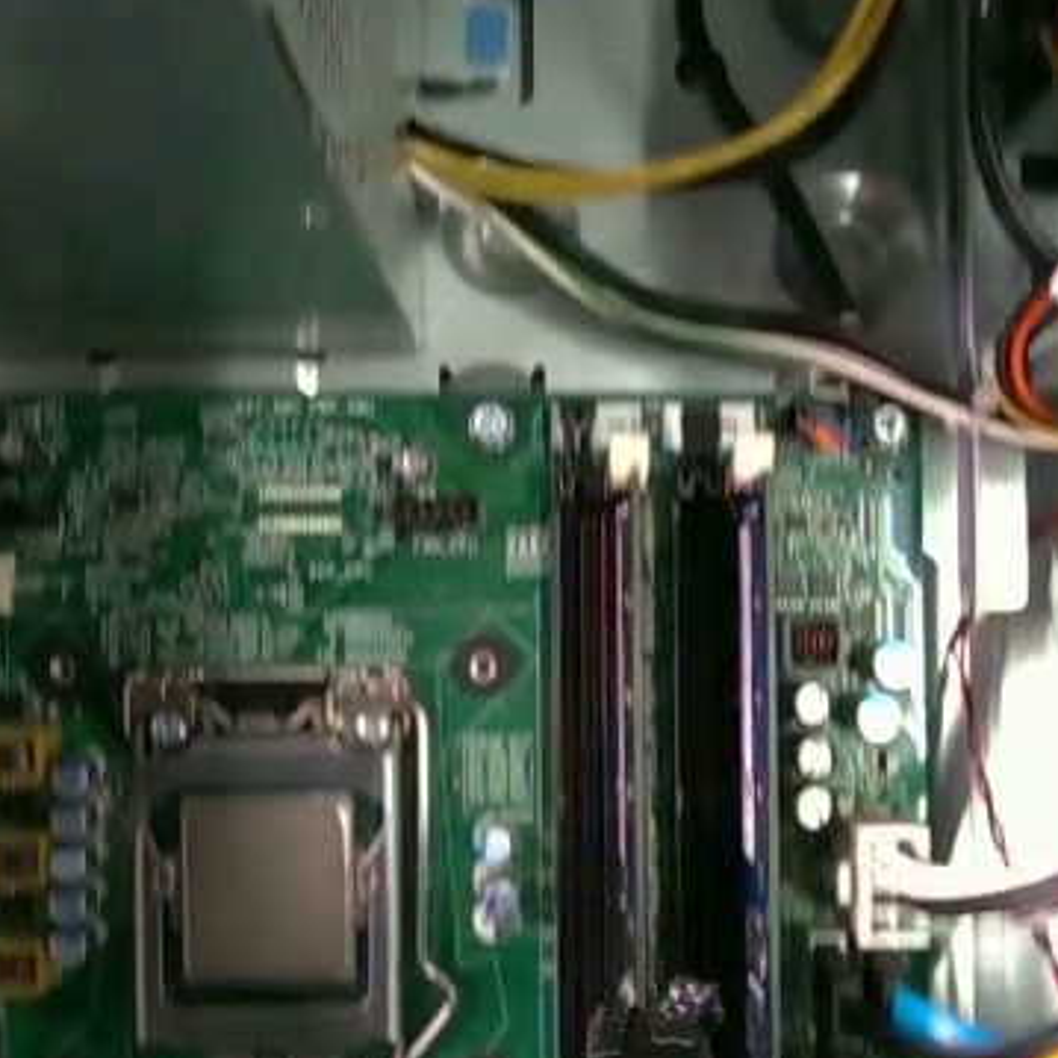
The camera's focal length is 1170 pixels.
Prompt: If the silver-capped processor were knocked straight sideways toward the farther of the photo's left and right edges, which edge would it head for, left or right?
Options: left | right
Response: right

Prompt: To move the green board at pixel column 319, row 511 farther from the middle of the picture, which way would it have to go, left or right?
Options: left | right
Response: left

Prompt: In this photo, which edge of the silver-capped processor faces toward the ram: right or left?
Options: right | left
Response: right

